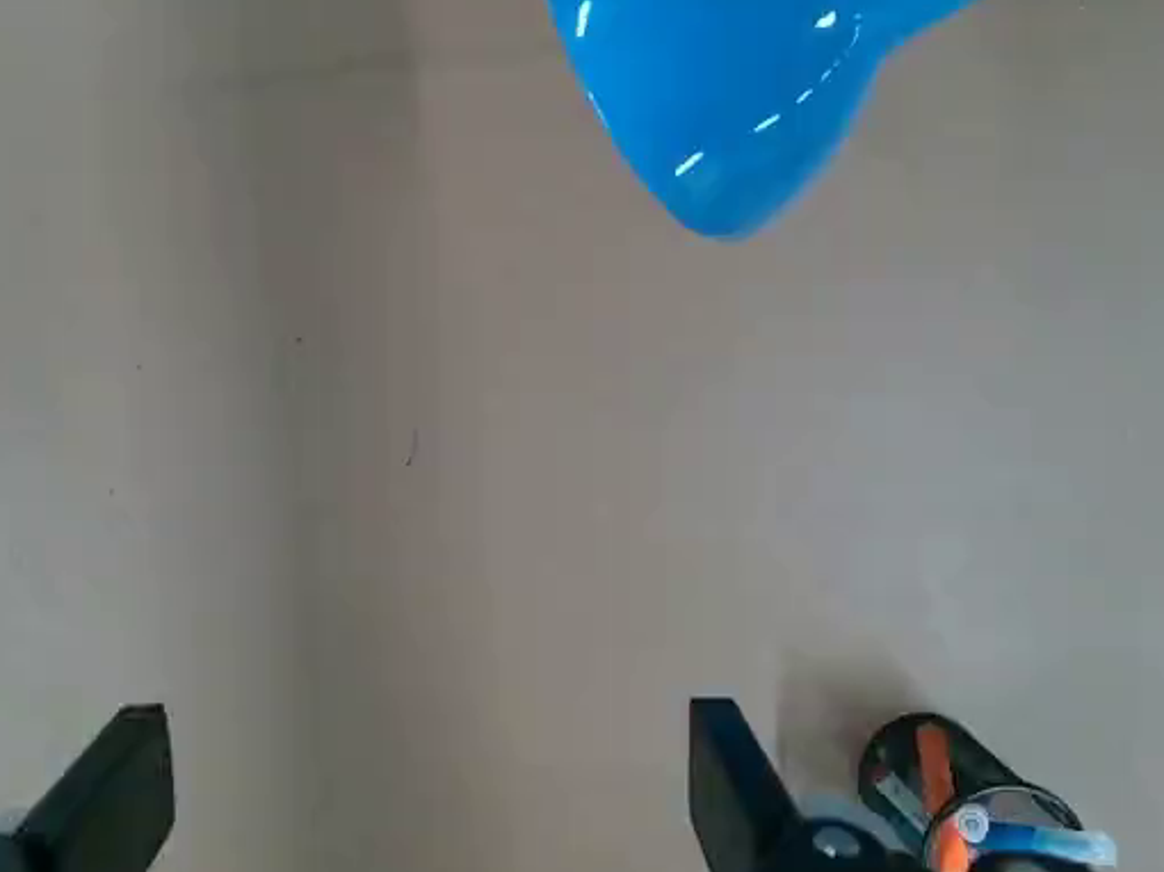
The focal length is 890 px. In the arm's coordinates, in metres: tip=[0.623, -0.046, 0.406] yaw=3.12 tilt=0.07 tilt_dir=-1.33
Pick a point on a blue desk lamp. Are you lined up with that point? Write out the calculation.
Blue desk lamp: pixel (729, 10)
Where the gripper would land: (487, 451)
Gap right in the image ~ 0.071 m
Gap up in the image ~ 0.151 m
Image right, in the arm's axes = (cos(yaw), sin(yaw)) = (cos(3.12), sin(3.12)) = (-1.000, 0.022)
Image up, in the arm's axes = (-sin(yaw), cos(yaw)) = (-0.022, -1.000)
Move = gap right * image right + gap up * image up = 0.071 * (-1.000, 0.022) + 0.151 * (-0.022, -1.000) = (-0.074, -0.149) m
Target = tip + move = (0.623, -0.046) + (-0.074, -0.149) = (0.549, -0.195) m
Distance to move = sqrt((-0.074)**2 + (-0.149)**2) = 0.166 m
Lined up (within 0.02 m)? 0.166 >= 0.02, so no
